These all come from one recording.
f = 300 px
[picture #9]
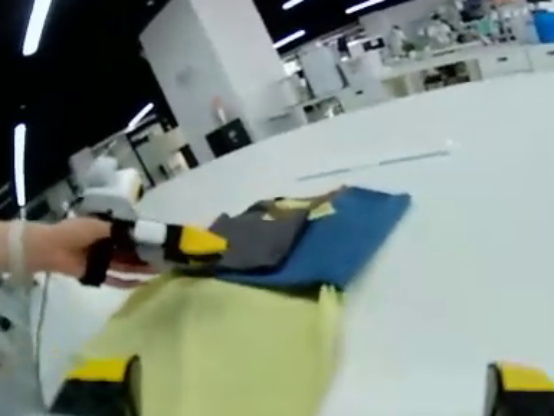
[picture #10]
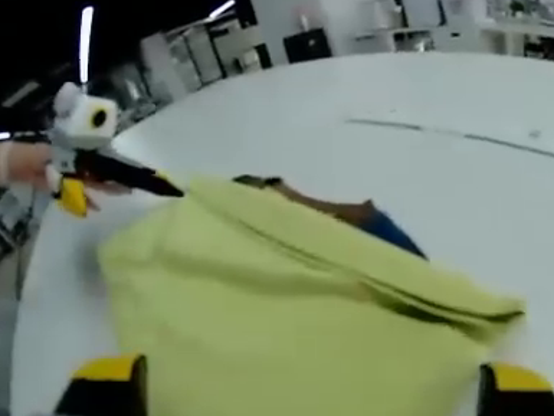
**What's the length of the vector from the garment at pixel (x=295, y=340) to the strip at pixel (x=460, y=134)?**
287 millimetres

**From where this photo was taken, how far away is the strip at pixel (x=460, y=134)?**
290 millimetres

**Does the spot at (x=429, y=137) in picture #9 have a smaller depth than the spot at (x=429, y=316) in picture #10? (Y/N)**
N

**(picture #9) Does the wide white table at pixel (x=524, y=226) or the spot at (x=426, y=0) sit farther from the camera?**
the spot at (x=426, y=0)

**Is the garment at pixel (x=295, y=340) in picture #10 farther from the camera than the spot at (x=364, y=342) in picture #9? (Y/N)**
N

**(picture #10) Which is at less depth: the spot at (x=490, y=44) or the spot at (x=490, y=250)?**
the spot at (x=490, y=250)

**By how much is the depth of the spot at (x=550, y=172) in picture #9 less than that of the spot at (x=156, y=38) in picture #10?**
4599 millimetres

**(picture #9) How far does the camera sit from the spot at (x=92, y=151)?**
5377 millimetres

